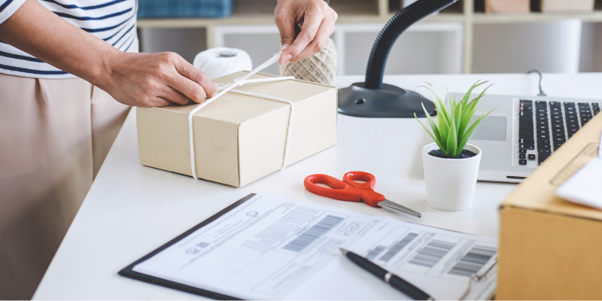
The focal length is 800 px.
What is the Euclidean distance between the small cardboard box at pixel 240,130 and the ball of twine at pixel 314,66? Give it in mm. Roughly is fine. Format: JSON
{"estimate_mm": 355}
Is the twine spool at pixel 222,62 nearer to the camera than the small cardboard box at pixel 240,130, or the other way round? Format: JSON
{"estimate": "small cardboard box"}
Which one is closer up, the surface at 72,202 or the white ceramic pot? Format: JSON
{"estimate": "white ceramic pot"}
